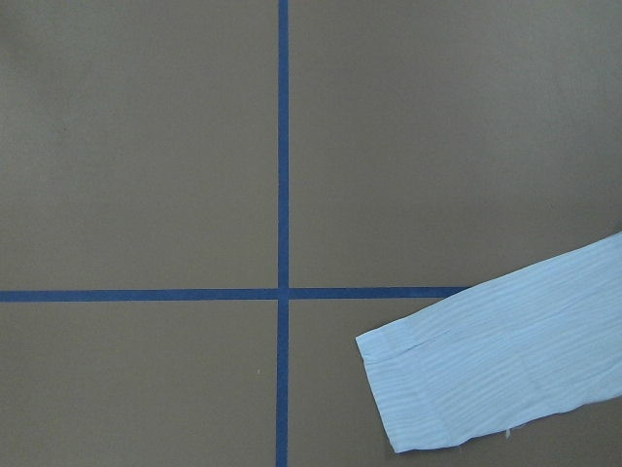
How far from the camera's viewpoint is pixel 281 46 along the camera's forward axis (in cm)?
45.3

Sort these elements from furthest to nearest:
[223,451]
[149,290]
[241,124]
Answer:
[241,124] → [149,290] → [223,451]

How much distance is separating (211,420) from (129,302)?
126mm

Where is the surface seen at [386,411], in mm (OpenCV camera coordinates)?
(64, 150, 388)

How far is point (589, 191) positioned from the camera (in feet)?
1.419

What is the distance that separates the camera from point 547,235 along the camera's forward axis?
42.3 cm

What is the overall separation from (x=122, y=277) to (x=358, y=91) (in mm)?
283

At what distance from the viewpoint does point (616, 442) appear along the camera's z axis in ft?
1.276

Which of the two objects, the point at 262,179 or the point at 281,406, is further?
the point at 262,179

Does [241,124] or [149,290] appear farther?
[241,124]

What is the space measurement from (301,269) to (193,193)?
0.124 meters

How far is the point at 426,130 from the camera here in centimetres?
44.0

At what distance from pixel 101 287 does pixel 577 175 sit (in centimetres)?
45.7

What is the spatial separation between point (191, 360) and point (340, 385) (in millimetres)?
131

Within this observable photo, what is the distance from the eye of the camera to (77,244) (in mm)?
410

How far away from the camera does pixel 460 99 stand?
44.7cm

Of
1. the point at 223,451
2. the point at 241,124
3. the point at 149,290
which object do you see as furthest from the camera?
the point at 241,124

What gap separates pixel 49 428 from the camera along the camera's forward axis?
0.379 metres

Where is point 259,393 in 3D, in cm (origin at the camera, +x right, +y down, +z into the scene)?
(-4.5, 13.5, 38.9)

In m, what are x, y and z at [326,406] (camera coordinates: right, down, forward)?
(0.013, 0.146, 0.389)

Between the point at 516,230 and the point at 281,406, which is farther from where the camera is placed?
the point at 516,230

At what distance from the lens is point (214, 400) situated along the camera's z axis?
1.270ft

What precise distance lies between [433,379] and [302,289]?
0.455ft
